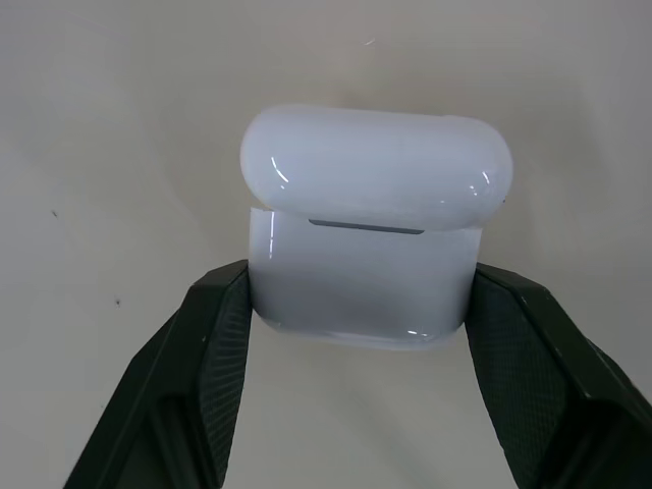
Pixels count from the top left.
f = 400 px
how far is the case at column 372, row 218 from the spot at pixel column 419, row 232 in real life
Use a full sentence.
The 3D distance between the spot at pixel column 419, row 232 and the case at column 372, row 218 comes to 11 millimeters.

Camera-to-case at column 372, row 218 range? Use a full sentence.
The case at column 372, row 218 sits 76 millimeters from the camera.

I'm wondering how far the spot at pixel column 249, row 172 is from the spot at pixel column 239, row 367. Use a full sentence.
In the real scene, the spot at pixel column 239, row 367 and the spot at pixel column 249, row 172 are separated by 39 millimeters, point to point.

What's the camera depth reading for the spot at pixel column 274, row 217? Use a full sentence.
The distance between the camera and the spot at pixel column 274, row 217 comes out to 84 millimeters.

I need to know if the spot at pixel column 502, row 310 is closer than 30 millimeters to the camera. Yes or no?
No.

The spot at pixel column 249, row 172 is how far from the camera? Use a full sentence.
The estimated depth of the spot at pixel column 249, row 172 from the camera is 75 millimeters.

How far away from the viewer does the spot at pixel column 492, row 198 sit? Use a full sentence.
The camera depth at the spot at pixel column 492, row 198 is 71 millimeters.

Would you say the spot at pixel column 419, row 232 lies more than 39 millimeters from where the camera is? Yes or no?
Yes.

